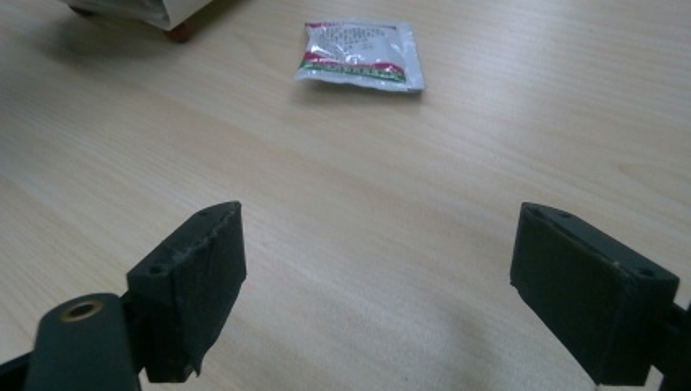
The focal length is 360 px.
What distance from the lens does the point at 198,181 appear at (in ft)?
0.525

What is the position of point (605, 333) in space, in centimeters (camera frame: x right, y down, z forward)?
(4.9, 2.6, 6.6)

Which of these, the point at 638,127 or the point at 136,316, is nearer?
the point at 136,316

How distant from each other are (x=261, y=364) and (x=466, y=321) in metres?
0.070

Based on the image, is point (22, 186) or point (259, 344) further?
point (22, 186)

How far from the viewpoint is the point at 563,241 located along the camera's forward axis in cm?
7.6

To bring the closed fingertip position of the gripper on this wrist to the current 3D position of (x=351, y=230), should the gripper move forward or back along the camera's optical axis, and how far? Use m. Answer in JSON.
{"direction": "forward", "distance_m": 0.031}

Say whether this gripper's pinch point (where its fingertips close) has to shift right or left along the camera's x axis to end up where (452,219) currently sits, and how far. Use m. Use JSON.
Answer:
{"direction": "right", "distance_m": 0.035}

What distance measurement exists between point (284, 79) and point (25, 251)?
144 mm

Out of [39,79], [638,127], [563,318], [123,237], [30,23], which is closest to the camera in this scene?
[563,318]

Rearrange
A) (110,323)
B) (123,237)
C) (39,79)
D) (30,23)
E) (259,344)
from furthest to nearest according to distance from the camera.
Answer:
(30,23) → (39,79) → (123,237) → (259,344) → (110,323)

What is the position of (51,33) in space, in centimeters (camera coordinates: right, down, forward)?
(-20.2, -11.2, 24.3)

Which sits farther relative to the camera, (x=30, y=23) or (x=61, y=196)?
(x=30, y=23)

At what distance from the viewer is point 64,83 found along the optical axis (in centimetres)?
20.8

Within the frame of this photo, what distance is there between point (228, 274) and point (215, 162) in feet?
0.315

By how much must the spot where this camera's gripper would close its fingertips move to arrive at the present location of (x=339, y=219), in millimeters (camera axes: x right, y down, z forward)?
(-11, 3, 34)

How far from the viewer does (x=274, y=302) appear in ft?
0.415

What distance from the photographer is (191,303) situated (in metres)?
0.067

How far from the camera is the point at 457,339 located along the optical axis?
11.7cm

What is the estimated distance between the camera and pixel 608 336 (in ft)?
0.214

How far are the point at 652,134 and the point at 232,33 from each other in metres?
0.246

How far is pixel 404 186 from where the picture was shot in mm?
155

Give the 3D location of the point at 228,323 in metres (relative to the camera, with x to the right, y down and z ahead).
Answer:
(-0.040, 0.044, 0.122)

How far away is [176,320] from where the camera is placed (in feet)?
0.207

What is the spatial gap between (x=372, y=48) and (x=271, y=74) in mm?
61

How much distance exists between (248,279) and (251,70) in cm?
13.2

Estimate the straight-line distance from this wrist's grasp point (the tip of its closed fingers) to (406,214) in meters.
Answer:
0.038
